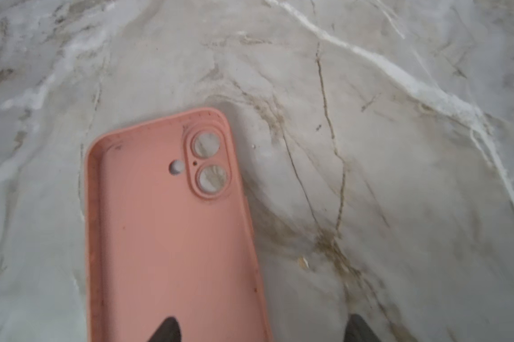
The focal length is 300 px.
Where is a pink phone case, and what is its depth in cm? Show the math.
Position in the image: (172, 260)
Opposite edges: (88, 300), (258, 267)
Span in the image = √((258 − 88)² + (300 − 267)²) = 173 px
True span ≈ 7.6 cm
Distance from the camera = focal length × true span ÷ span in the image = 300 × 7.6 ÷ 173 = 13.2 cm
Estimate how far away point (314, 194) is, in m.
0.15
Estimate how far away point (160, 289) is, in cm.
13.7
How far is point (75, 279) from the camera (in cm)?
14.0
